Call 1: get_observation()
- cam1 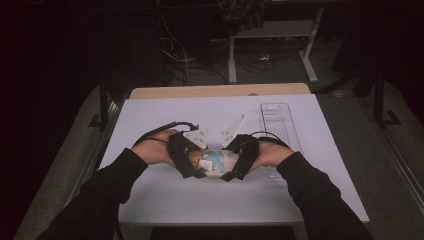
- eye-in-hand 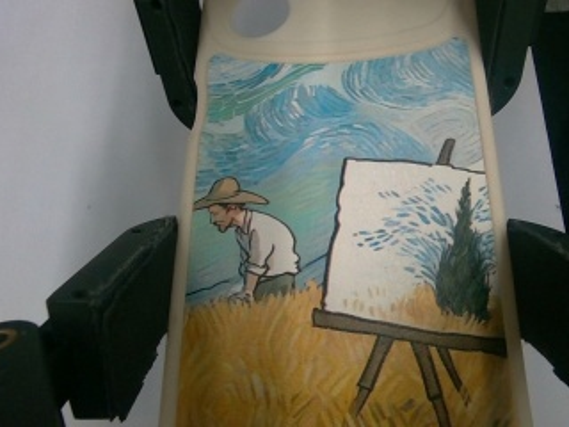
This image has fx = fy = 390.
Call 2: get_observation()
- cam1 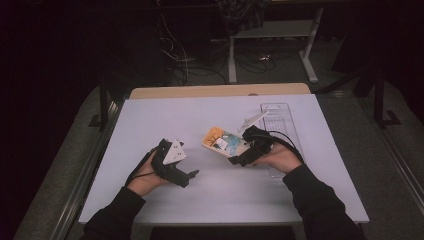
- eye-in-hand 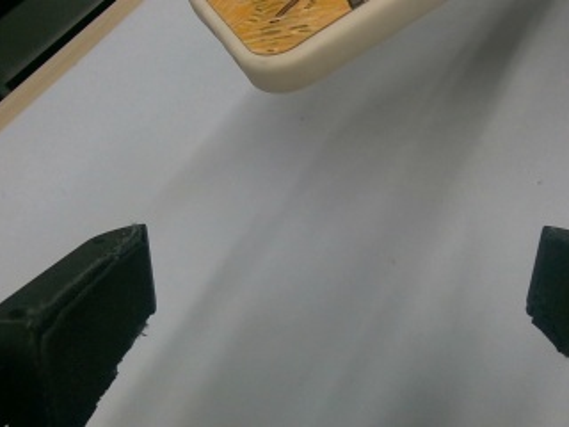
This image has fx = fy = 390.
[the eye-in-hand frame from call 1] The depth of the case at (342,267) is 3.2 inches.
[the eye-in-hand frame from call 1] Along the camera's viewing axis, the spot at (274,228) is 3.3 inches out.
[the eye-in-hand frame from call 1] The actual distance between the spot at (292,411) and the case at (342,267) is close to 1.2 inches.
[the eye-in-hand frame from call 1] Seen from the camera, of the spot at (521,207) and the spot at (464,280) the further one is the spot at (521,207).
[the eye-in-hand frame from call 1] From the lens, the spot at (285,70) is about 3.7 inches away.
